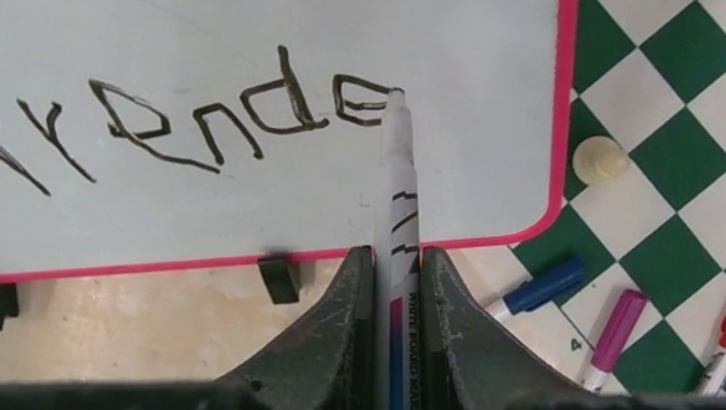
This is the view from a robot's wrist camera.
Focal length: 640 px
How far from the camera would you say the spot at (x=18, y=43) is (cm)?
22.1
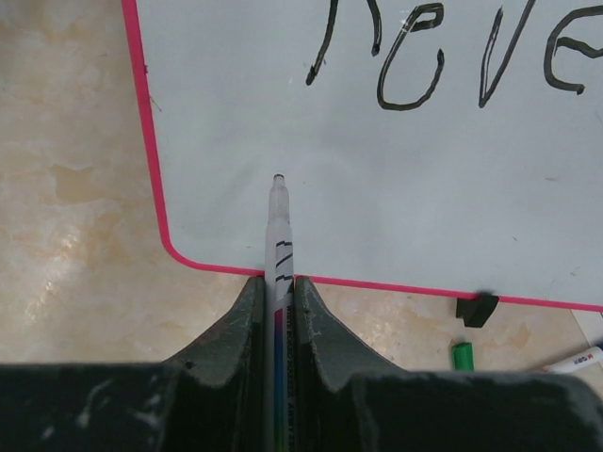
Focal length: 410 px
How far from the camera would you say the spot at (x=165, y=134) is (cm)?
20.3
